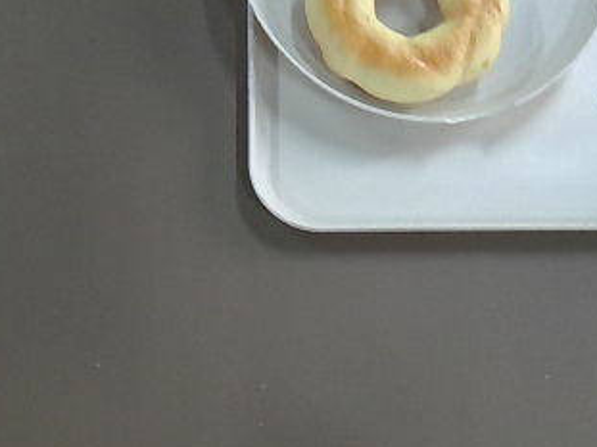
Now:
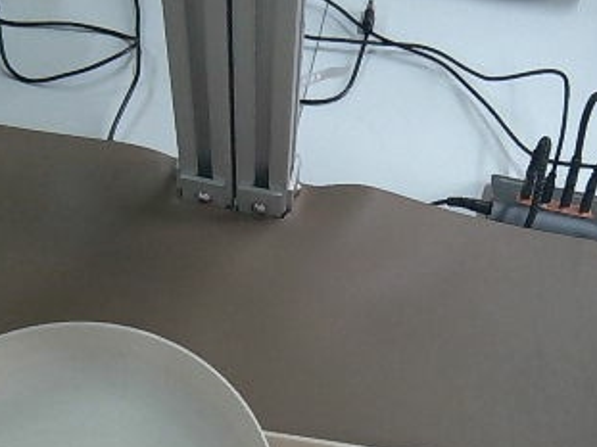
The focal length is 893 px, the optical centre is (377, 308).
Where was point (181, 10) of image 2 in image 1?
out of view
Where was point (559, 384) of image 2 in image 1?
out of view
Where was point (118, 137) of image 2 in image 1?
out of view
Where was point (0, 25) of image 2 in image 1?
out of view
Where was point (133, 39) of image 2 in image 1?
out of view
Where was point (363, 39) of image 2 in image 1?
out of view
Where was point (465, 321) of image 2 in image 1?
out of view
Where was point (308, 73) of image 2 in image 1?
out of view
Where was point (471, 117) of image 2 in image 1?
out of view
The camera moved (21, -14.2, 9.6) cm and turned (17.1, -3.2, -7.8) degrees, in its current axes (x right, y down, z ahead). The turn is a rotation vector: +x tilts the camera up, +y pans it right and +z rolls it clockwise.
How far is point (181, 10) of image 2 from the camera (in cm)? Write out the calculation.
In image 1: out of view, so can't triangulate
Estimated depth ≈ 40.4 cm
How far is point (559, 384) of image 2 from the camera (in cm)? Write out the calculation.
In image 1: out of view, so can't triangulate
Estimated depth ≈ 49.8 cm
